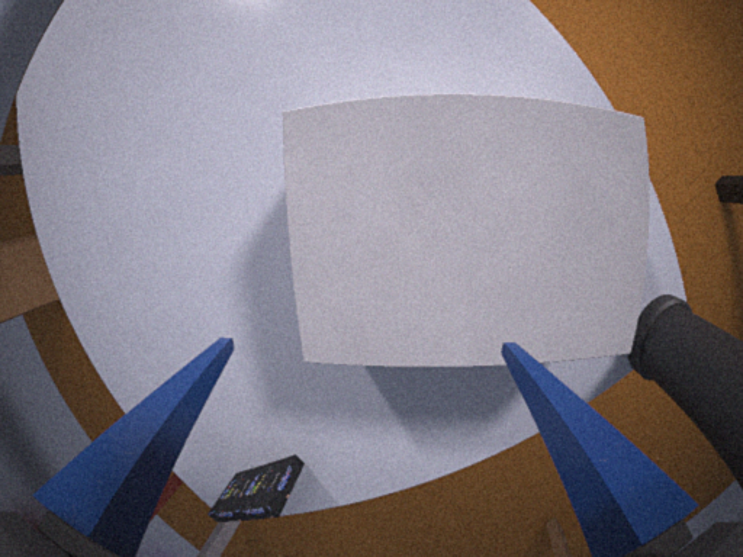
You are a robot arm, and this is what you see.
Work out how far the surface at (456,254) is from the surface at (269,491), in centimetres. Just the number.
30.7

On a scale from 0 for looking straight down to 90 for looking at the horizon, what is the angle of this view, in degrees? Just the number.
16

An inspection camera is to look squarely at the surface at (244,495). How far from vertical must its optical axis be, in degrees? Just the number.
90

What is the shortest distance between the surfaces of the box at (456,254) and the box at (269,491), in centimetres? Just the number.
19.0

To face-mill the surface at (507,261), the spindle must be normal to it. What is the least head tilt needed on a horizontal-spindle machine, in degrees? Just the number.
90

